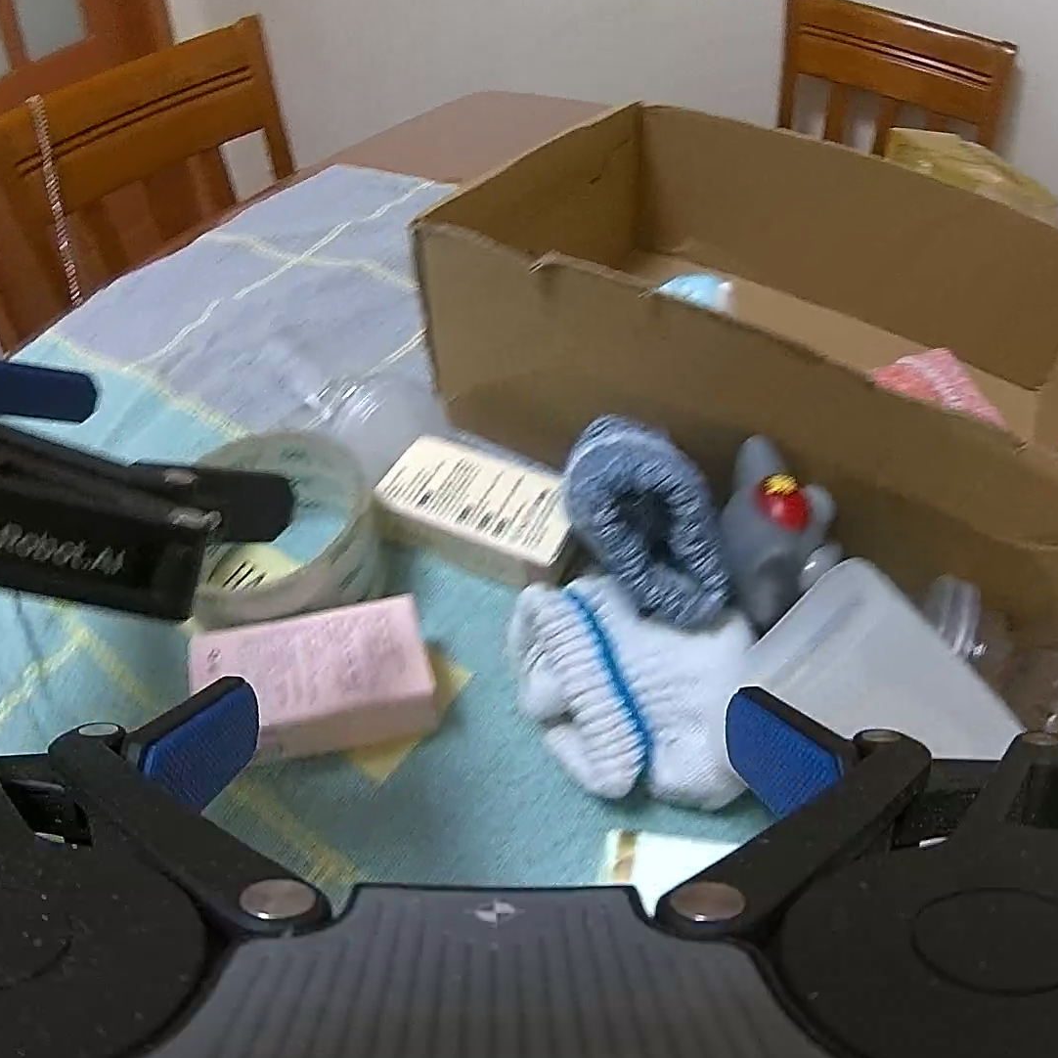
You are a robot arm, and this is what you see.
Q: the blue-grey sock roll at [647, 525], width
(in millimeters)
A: 39mm
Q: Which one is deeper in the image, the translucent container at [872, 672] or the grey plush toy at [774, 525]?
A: the grey plush toy
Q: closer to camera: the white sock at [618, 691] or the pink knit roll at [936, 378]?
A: the white sock
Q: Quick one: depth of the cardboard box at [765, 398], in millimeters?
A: 218mm
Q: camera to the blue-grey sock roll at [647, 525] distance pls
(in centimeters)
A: 20.6cm
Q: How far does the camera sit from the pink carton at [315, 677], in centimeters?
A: 21.9cm
